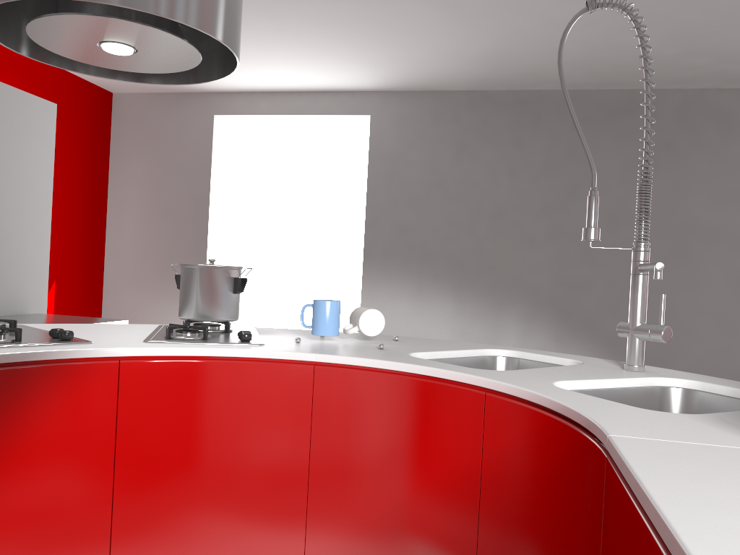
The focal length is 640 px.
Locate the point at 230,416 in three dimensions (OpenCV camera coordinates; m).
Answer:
(-0.34, 0.34, 1.57)

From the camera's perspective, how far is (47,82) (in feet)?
16.4

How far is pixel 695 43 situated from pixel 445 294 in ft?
8.02

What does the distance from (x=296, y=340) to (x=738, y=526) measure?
4.35 ft

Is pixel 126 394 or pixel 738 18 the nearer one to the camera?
pixel 126 394

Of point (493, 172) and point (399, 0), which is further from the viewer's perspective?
point (493, 172)

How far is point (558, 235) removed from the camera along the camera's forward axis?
5016 millimetres

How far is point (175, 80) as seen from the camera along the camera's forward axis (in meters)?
2.04

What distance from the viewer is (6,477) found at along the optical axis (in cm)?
133

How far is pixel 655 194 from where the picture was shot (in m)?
4.87

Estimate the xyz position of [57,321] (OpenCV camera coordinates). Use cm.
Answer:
(-194, 28, 399)

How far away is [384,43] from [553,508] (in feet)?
12.1

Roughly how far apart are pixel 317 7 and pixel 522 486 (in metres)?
3.22

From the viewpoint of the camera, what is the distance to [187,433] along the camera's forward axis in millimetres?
1553

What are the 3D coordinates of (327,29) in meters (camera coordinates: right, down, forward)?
(-0.27, -1.56, 4.03)

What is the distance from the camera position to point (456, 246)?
5.17 m

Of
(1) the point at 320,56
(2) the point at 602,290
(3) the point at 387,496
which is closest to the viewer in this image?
(3) the point at 387,496

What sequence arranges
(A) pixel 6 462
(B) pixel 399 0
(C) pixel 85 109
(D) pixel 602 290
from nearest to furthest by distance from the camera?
(A) pixel 6 462, (B) pixel 399 0, (D) pixel 602 290, (C) pixel 85 109

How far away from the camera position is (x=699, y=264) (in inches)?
189

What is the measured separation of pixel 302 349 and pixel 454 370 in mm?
426

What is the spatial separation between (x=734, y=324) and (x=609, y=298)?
35.3 inches

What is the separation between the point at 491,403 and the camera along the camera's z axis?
1296mm

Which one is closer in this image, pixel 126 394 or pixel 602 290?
pixel 126 394
